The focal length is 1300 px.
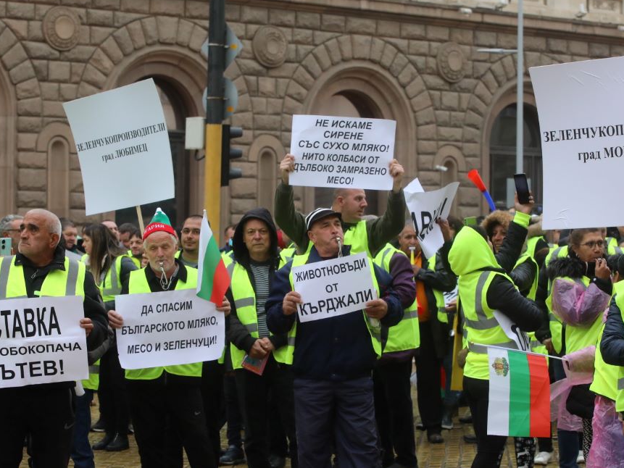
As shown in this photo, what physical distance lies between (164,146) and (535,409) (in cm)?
362

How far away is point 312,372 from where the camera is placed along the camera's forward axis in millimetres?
8324

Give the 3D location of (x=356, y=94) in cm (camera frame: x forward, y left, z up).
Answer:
(2851, -98, 306)

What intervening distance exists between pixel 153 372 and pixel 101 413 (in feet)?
13.6

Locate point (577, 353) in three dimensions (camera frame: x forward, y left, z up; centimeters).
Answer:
(874, -179, -80)

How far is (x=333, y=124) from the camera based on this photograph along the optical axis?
10131 mm

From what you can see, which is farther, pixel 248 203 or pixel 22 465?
pixel 248 203

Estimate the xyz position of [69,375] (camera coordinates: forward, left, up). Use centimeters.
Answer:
(747, 139, -81)

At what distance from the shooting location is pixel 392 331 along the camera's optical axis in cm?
1048

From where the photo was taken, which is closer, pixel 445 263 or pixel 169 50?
pixel 445 263

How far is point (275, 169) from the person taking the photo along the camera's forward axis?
26.4 metres

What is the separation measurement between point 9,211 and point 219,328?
16.1 meters

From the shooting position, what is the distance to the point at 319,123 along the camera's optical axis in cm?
1013

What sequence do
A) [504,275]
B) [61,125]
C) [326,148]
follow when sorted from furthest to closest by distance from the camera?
[61,125] → [326,148] → [504,275]

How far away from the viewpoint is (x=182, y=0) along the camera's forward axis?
25.5 metres

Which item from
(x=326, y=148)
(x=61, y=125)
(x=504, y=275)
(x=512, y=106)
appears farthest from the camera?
(x=512, y=106)

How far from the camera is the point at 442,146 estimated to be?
29.0 metres

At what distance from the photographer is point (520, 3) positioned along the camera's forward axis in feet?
95.0

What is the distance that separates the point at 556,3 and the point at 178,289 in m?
24.2

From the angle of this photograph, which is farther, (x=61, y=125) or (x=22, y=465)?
(x=61, y=125)

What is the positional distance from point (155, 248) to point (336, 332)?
1382mm

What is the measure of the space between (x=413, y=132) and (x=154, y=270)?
20.2 meters

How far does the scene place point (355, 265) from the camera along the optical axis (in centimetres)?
831
